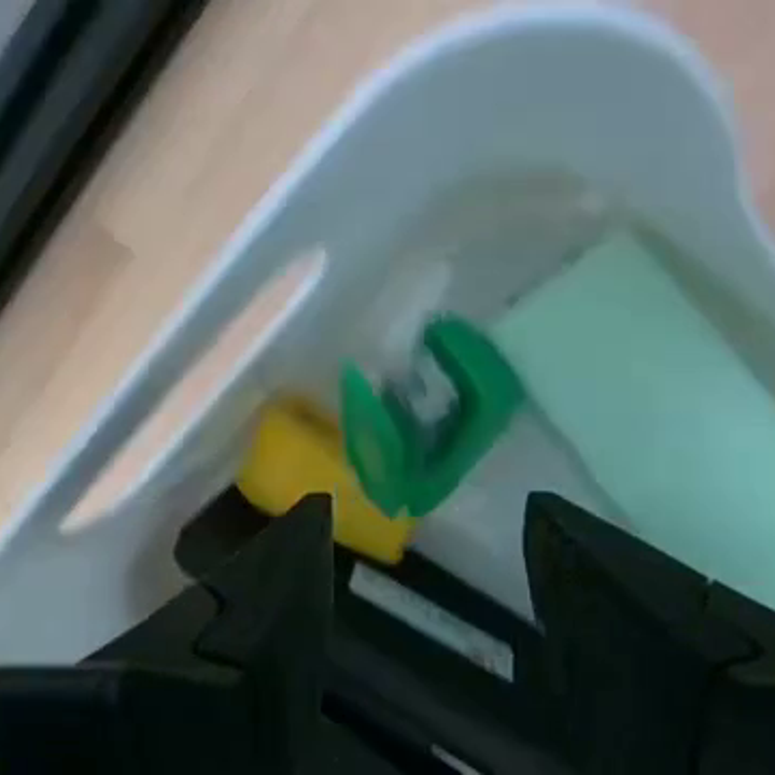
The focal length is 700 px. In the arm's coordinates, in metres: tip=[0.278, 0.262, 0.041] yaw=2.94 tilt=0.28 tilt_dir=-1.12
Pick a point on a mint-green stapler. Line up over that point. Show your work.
Mint-green stapler: at (700, 451)
Going straight down, the gripper lands at: (431, 495)
Error right in the picture ~ 0.038 m
Error up in the picture ~ 0.012 m
Picture right, in the arm's axes = (cos(yaw), sin(yaw)) = (cos(2.94), sin(2.94)) = (-0.980, 0.200)
Picture up, in the arm's axes = (-sin(yaw), cos(yaw)) = (-0.200, -0.980)
Move = error right * picture right + error up * picture up = 0.038 * (-0.980, 0.200) + 0.012 * (-0.200, -0.980) = (-0.040, -0.004) m
Goal = tip + move = (0.278, 0.262) + (-0.040, -0.004) = (0.238, 0.258) m
Distance to move = sqrt((-0.040)**2 + (-0.004)**2) = 0.040 m
Lined up to begin with (within 0.02 m)? 0.040 >= 0.02, so no
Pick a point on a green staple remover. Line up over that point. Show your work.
Green staple remover: at (418, 410)
Going straight down, the gripper lands at: (431, 495)
Error right in the picture ~ -0.004 m
Error up in the picture ~ 0.014 m
Picture right, in the arm's axes = (cos(yaw), sin(yaw)) = (cos(2.94), sin(2.94)) = (-0.980, 0.200)
Picture up, in the arm's axes = (-sin(yaw), cos(yaw)) = (-0.200, -0.980)
Move = error right * picture right + error up * picture up = -0.004 * (-0.980, 0.200) + 0.014 * (-0.200, -0.980) = (0.001, -0.015) m
Goal = tip + move = (0.278, 0.262) + (0.001, -0.015) = (0.279, 0.247) m
Distance to move = sqrt(0.001**2 + (-0.015)**2) = 0.015 m
Lined up to begin with (within 0.02 m)? 0.015 < 0.02, so yes
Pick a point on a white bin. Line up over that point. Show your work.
White bin: at (571, 87)
Going straight down, the gripper lands at: (431, 495)
Error right in the picture ~ 0.018 m
Error up in the picture ~ 0.058 m
Picture right, in the arm's axes = (cos(yaw), sin(yaw)) = (cos(2.94), sin(2.94)) = (-0.980, 0.200)
Picture up, in the arm's axes = (-sin(yaw), cos(yaw)) = (-0.200, -0.980)
Move = error right * picture right + error up * picture up = 0.018 * (-0.980, 0.200) + 0.058 * (-0.200, -0.980) = (-0.029, -0.053) m
Goal = tip + move = (0.278, 0.262) + (-0.029, -0.053) = (0.249, 0.209) m
Distance to move = sqrt((-0.029)**2 + (-0.053)**2) = 0.060 m
Lined up to begin with (within 0.02 m)? 0.060 >= 0.02, so no
